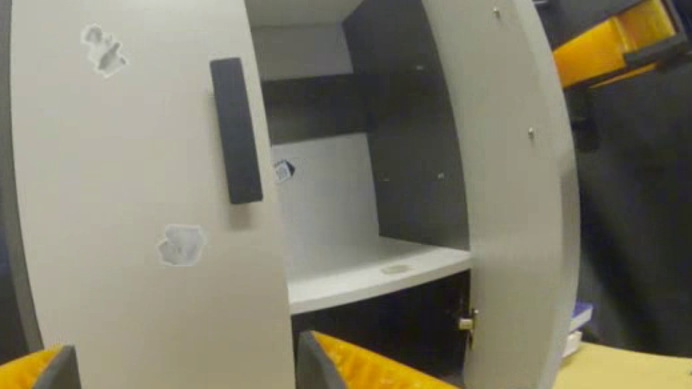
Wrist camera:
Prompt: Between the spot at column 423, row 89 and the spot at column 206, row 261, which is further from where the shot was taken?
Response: The spot at column 423, row 89

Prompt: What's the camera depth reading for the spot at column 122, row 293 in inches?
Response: 14.0 in

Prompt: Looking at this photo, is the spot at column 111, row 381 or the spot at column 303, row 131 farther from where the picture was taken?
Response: The spot at column 303, row 131

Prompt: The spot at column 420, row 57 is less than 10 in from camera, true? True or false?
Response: False

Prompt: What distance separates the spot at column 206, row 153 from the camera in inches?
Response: 15.0 in

